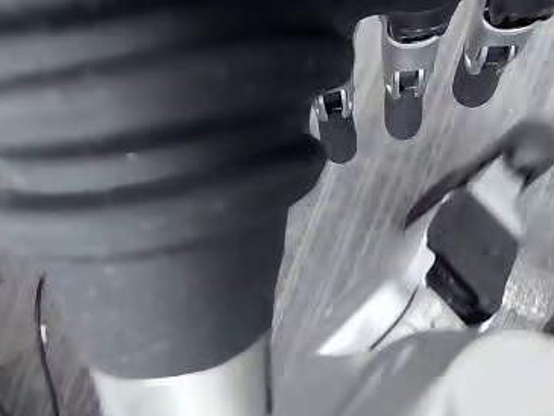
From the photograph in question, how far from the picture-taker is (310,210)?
0.637 meters

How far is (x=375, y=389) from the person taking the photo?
0.436 feet

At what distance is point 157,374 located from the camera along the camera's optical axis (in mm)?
61

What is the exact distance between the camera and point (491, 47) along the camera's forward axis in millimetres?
159

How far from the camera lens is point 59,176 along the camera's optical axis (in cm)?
5.0

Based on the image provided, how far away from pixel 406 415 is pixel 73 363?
2.316 ft

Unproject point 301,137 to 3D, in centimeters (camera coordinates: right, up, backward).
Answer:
(0.3, 0.9, -5.9)

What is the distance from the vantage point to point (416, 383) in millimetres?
120

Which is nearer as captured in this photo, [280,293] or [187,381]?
[187,381]

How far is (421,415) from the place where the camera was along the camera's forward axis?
10.8cm

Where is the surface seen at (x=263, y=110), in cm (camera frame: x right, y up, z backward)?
(-0.2, 1.1, -5.3)

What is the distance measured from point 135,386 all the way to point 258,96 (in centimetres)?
4.3

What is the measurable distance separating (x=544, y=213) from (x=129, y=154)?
630 millimetres

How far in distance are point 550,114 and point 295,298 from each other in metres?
0.399

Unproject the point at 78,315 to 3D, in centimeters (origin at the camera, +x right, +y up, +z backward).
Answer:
(-2.6, -1.4, -6.0)

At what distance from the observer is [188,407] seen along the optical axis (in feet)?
0.206

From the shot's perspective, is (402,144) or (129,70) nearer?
(129,70)

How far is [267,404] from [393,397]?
64 millimetres

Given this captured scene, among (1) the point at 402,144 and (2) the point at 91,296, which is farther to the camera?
(1) the point at 402,144

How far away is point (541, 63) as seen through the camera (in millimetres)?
577
